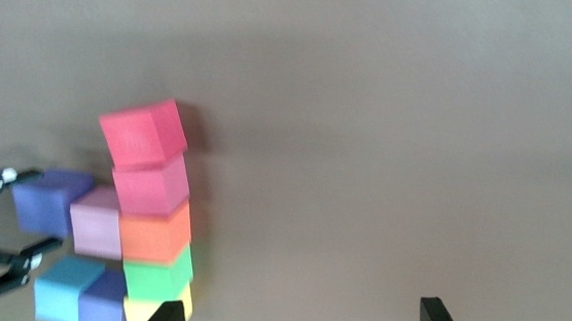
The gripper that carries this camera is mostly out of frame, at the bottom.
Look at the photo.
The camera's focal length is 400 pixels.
How far the fingers are from the red block near (145, 136)? Use centimeters. Number only. -> 33.2
The orange block near (152, 239) — how far ahead of the fingertips along the approach axis? Use centimeters. Number only. -> 30.5
If the gripper were to line up with the orange block near (152, 239), would it shift left or right? -> left
